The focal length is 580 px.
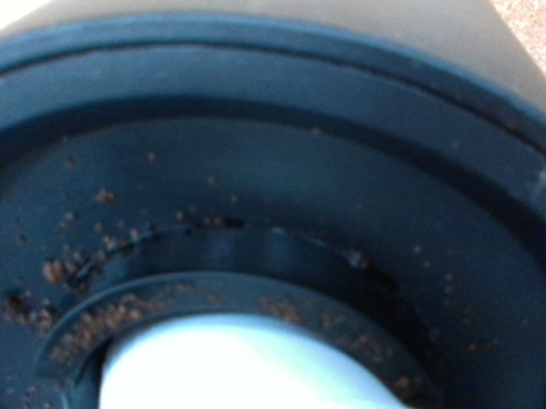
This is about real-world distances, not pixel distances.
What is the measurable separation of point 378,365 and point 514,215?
26mm

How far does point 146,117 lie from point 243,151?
0.01m

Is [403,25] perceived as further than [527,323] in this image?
No

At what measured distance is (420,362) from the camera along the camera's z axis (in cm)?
7.5

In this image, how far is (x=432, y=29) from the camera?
0.06 meters

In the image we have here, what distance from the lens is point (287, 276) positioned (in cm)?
7.0

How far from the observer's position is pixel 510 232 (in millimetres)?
67

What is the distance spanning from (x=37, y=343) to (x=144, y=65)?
0.06m

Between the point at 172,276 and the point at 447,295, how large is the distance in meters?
0.04

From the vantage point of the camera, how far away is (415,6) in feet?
0.21

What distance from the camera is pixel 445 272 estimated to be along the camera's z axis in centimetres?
7.4

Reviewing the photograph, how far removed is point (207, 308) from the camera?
7.1 cm

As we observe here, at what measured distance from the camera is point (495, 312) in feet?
0.25

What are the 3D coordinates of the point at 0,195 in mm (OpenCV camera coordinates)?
(-35, -1, 75)

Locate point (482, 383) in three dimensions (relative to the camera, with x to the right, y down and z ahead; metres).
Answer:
(0.030, 0.026, 0.085)

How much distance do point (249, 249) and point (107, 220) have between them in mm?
19

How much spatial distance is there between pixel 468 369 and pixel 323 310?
0.093 ft

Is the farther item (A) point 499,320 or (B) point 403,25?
(A) point 499,320

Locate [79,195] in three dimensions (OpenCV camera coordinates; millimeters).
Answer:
(-24, -1, 74)

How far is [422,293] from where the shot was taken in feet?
0.25
